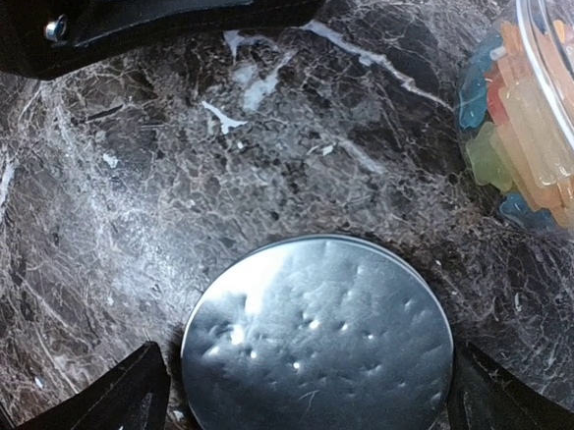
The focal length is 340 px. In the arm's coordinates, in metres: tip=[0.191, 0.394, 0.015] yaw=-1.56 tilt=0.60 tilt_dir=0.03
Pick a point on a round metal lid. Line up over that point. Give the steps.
Round metal lid: at (321, 334)
Going straight down, the gripper lands at: (306, 365)
Error right in the image ≈ 0.004 m
Error up in the image ≈ 0.012 m
Image right, in the arm's axes = (cos(yaw), sin(yaw)) = (cos(-1.56), sin(-1.56)) = (0.011, -1.000)
Image up, in the arm's axes = (-sin(yaw), cos(yaw)) = (1.000, 0.011)
Move = error right × image right + error up × image up = 0.004 × (0.011, -1.000) + 0.012 × (1.000, 0.011) = (0.012, -0.004) m
Target = tip + move = (0.191, 0.394) + (0.012, -0.004) = (0.203, 0.390) m
Distance to move = √(0.012² + (-0.004)²) = 0.013 m
Lined up before the move (within 0.02 m)? 0.013 < 0.02, so yes
